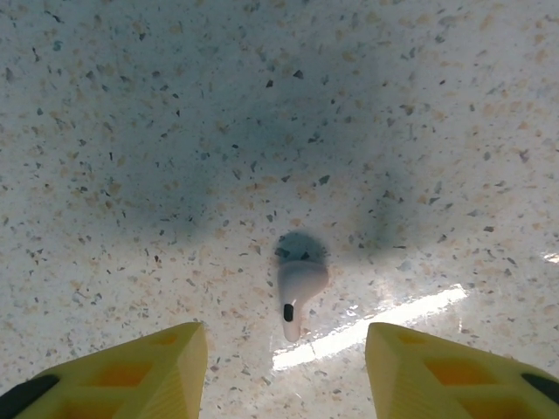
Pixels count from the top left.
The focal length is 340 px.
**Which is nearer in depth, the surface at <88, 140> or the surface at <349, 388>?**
Should be the surface at <88, 140>.

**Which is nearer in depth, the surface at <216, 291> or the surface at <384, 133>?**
Should be the surface at <384, 133>.

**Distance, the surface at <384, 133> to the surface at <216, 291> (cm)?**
~7.8 centimeters

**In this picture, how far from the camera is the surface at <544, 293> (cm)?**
10.9 centimeters.

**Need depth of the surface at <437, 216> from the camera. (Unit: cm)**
The camera is 10.4 centimeters from the surface at <437, 216>.

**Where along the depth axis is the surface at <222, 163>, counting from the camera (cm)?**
10.7 centimeters, roughly.

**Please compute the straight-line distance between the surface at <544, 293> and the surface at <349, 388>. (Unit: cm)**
Around 7.4 centimeters.

